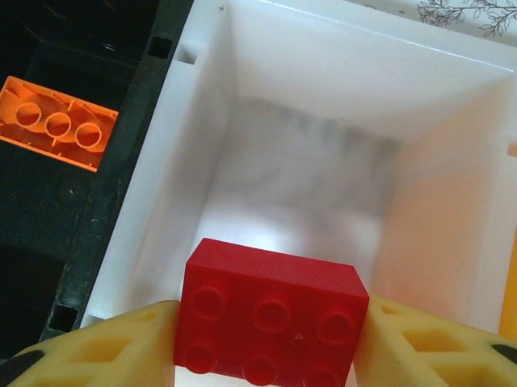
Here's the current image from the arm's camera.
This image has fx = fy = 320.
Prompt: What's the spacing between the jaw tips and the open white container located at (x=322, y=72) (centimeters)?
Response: 11 centimeters.

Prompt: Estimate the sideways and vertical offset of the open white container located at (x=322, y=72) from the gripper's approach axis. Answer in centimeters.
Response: Right 3 centimeters / up 6 centimeters.

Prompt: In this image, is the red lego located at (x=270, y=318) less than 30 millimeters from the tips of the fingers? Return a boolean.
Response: True

